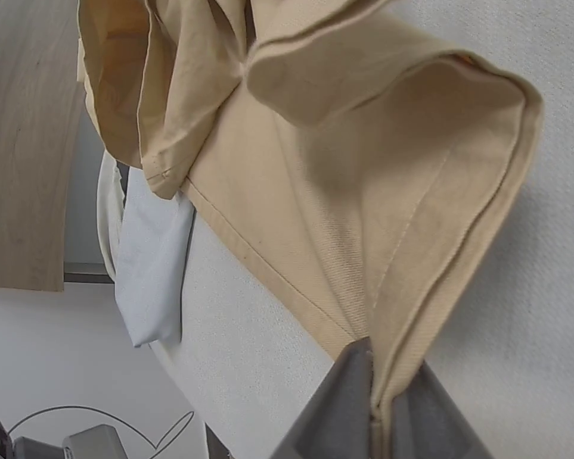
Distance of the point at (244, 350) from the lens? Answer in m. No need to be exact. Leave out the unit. 0.21
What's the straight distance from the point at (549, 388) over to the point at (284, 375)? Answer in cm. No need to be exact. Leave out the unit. 13
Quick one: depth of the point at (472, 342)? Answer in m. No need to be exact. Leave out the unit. 0.09
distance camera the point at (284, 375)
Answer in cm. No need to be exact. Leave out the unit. 17
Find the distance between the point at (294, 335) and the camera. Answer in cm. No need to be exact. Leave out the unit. 16
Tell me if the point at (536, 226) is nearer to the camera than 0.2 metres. yep
